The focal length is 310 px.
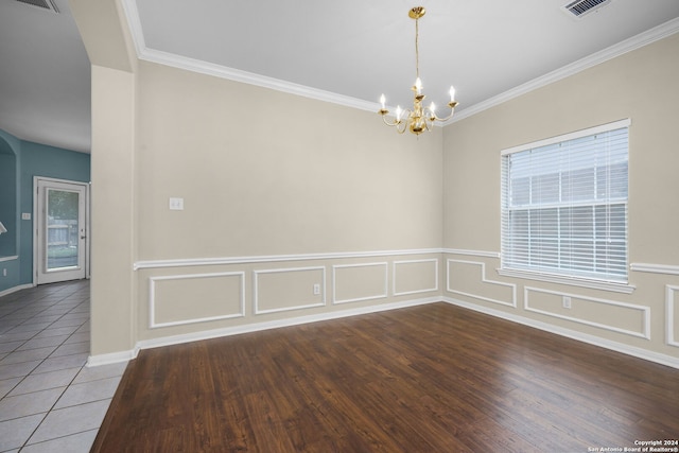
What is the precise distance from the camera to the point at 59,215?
645 cm

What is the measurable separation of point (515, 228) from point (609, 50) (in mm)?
1989

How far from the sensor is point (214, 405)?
2.01 meters

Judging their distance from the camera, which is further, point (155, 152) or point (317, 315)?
point (317, 315)

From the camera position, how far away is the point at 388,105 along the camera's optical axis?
418cm

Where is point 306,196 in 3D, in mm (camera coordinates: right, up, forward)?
(-405, 360, 3717)

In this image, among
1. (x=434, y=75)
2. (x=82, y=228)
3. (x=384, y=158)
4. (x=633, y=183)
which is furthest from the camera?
(x=82, y=228)

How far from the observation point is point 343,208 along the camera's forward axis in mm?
3975

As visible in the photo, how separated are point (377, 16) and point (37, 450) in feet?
11.5

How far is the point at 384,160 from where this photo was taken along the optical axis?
430cm

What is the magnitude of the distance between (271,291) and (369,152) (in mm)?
2231

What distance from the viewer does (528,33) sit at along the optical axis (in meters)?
2.67

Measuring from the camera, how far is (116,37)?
7.19 ft

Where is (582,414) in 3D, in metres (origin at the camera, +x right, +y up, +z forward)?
(1.52, -1.17, 1.91)

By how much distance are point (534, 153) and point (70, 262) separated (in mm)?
8863

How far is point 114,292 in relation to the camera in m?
2.59

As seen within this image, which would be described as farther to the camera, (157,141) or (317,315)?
(317,315)

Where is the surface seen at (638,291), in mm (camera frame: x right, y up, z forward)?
(2690, -583, 2760)

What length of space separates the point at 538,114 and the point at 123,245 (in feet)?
14.7

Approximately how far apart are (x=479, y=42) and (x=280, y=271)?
3035mm

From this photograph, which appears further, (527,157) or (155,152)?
(527,157)

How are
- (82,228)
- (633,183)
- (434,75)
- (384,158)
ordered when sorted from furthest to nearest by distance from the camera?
(82,228), (384,158), (434,75), (633,183)

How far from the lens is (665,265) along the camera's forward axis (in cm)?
260
